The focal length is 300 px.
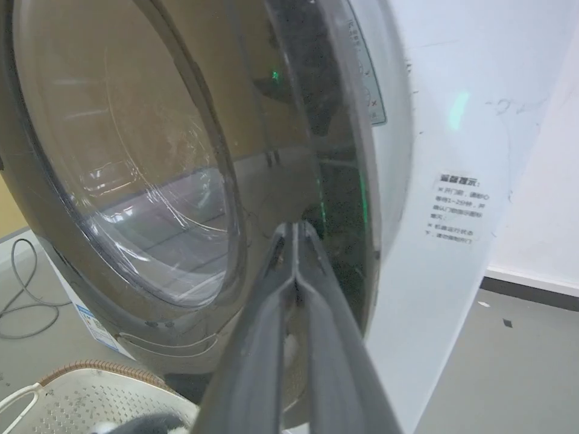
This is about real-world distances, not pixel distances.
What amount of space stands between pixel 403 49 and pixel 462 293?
180 mm

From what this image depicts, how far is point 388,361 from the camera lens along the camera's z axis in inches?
11.52

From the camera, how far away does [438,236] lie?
21.3cm

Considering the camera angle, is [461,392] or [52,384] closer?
[52,384]

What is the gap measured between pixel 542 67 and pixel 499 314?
2.393 feet

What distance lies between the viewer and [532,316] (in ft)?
2.241

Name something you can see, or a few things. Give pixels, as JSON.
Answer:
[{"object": "door", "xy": [134, 181]}]

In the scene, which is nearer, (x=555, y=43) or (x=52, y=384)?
(x=555, y=43)

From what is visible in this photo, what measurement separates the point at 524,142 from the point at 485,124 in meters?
0.024

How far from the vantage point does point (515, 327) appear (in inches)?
26.02

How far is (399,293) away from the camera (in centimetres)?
25.1

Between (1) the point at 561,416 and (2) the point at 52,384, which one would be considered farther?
(1) the point at 561,416

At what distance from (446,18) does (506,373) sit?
682 millimetres

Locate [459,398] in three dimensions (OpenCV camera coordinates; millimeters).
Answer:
(313, 334, 535)

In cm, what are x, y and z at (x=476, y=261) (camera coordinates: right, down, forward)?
(13.4, 3.2, 21.0)

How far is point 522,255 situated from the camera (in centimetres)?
70.0

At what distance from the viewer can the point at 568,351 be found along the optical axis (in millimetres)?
602

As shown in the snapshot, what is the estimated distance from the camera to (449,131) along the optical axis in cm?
17.8
